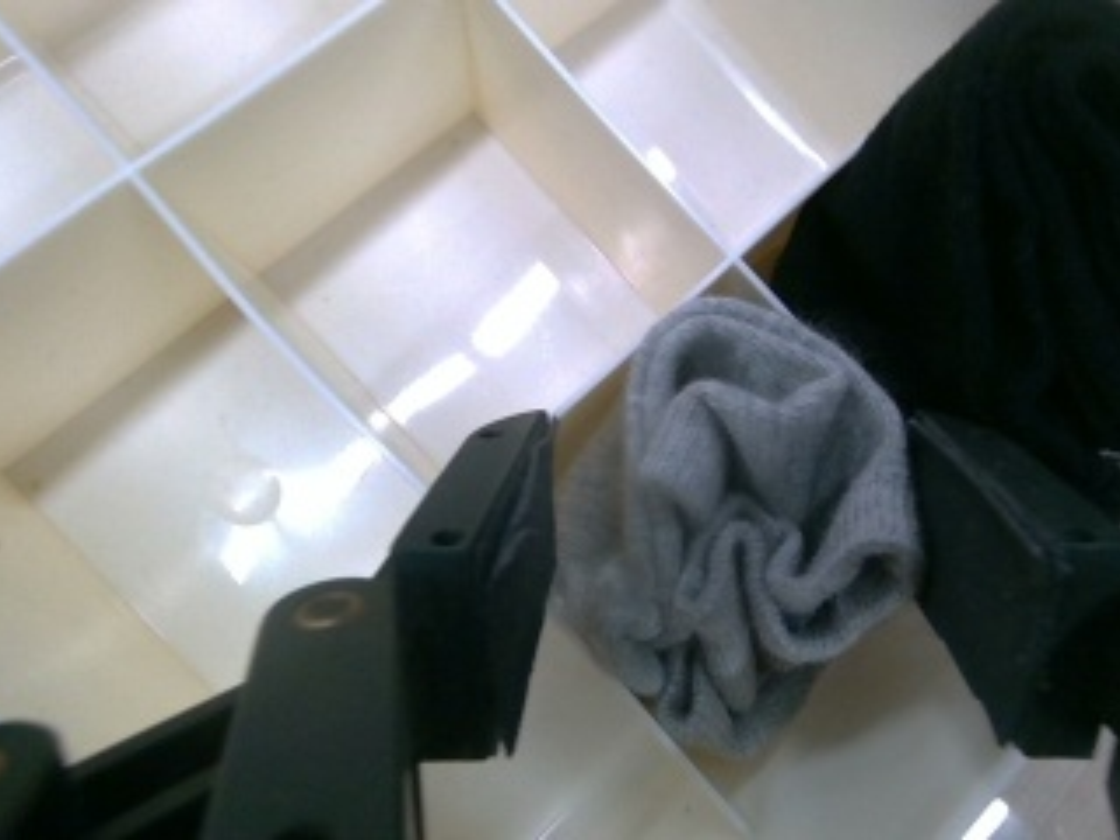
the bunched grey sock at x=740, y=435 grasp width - 5.2 centimetres
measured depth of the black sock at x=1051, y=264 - 9.4 centimetres
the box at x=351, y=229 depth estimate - 15.3 centimetres
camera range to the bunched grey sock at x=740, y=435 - 8.7 centimetres
